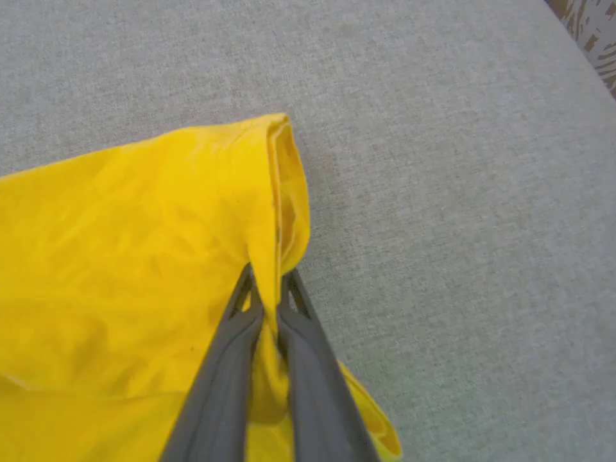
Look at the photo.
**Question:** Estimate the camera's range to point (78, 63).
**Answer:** Roughly 15 cm

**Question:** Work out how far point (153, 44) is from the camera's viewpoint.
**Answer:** Roughly 15 cm

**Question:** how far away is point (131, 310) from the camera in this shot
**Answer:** Roughly 11 cm

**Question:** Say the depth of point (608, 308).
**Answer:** Roughly 14 cm

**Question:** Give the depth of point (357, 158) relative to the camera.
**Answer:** Roughly 14 cm

